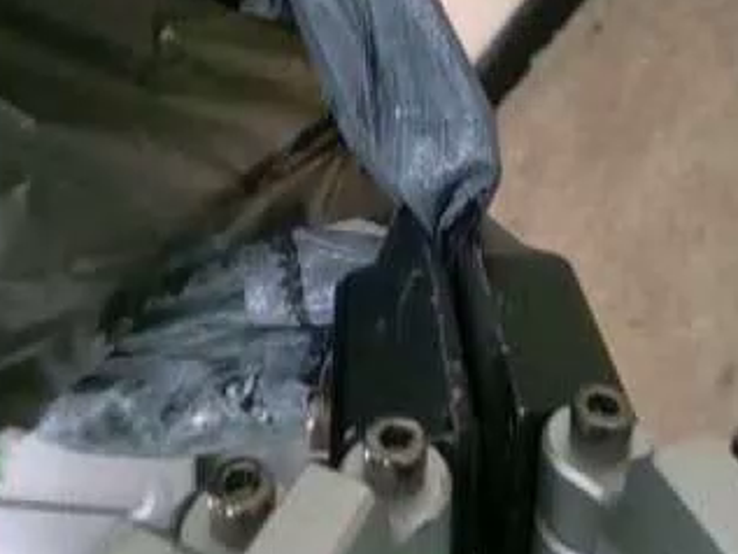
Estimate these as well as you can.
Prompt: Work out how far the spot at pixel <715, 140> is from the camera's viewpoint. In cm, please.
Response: around 59.1 centimeters

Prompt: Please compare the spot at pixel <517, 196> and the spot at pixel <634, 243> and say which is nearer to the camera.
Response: the spot at pixel <634, 243>

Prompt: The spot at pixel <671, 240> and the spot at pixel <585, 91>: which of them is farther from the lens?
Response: the spot at pixel <585, 91>

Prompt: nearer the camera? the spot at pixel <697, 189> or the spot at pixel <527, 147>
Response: the spot at pixel <697, 189>

